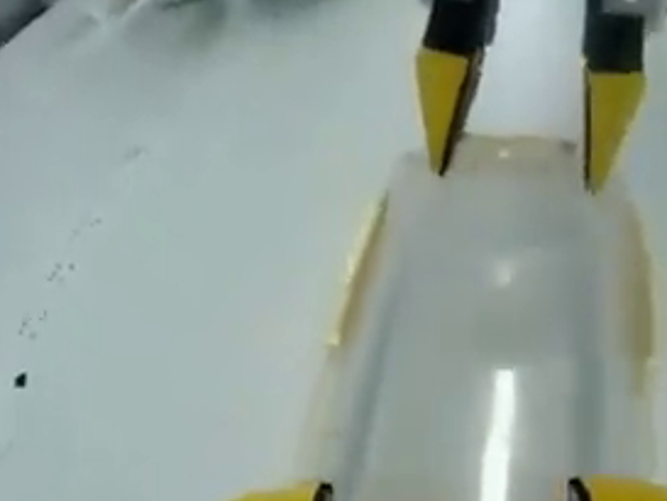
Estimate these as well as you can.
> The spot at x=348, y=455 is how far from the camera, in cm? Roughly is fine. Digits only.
22
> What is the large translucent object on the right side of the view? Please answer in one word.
Container.
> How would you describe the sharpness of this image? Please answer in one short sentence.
The image is somewhat blurry and lacks fine detail.
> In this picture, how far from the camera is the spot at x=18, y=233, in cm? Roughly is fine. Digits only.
37
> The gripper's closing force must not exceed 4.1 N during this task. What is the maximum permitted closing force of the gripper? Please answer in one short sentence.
The maximum permitted closing force is 4.1 N.
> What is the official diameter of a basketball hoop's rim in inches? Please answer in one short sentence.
The rim of an official basketball hoop is 18 inches in diameter.
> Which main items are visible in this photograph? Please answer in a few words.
Clear plastic container, yellow-tipped gripper fingers, white surface.
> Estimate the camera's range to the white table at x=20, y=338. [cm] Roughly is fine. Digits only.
30
